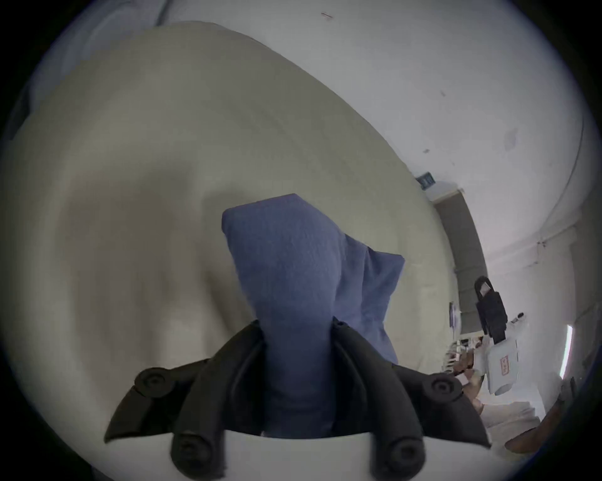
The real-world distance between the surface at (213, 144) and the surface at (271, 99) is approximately 7.7 inches.
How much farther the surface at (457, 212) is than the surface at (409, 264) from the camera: 26.9 inches.
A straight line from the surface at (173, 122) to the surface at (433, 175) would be 61.4 inches long.
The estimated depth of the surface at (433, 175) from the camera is 42.7 inches.
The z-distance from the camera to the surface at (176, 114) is 5.5 inches.
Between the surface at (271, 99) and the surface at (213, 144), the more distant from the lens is the surface at (271, 99).
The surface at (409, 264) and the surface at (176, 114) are 21.8 inches apart.
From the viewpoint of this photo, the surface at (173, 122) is 5.3 inches away.
